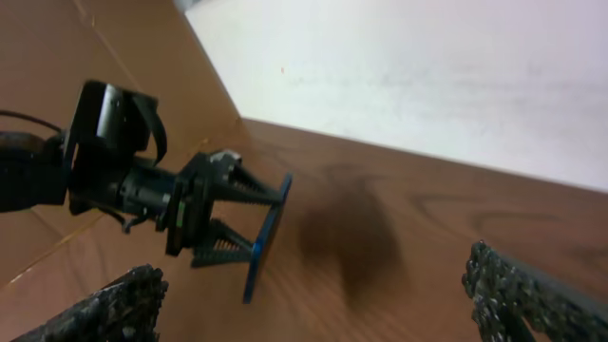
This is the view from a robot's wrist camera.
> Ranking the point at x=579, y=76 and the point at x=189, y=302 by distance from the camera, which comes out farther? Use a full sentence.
Comparing the point at x=579, y=76 with the point at x=189, y=302, the object at greater depth is the point at x=189, y=302.
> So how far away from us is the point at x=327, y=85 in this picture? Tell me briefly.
The depth at the point at x=327, y=85 is 62.5 centimeters.
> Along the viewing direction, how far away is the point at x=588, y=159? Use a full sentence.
Measured from the camera, the point at x=588, y=159 is 36.7 centimeters away.
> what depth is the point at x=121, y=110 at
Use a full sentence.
The range from the camera to the point at x=121, y=110 is 28.7 centimeters.
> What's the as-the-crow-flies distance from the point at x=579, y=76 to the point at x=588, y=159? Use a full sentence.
The point at x=579, y=76 and the point at x=588, y=159 sit about 10.8 centimeters from each other.
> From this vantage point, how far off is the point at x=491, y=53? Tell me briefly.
The point at x=491, y=53 sits 37.0 centimeters from the camera.
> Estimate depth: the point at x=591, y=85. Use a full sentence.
The point at x=591, y=85 lies at roughly 32.3 centimeters from the camera.
